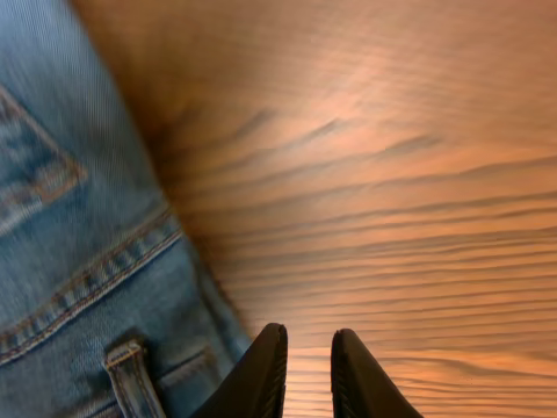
Are the camera and pixel (275, 51) separated by more than 3 in?
=> yes
please estimate depth for pixel (460, 153)
[inches] Tell me briefly.
=> Depth: 7.2 in.
I'm checking: pixel (376, 86) further than 5 in from the camera?
=> yes
Find the depth of pixel (77, 139). [inches] Tell me briefly.
=> Estimated at 6.7 in.
Check whether the distance from the camera to pixel (433, 365) is below 5.2 in.
=> no
How far does pixel (164, 31) lie from the point of view of this shot? [inches] Tell me briefly.
=> Approximately 6.5 in.
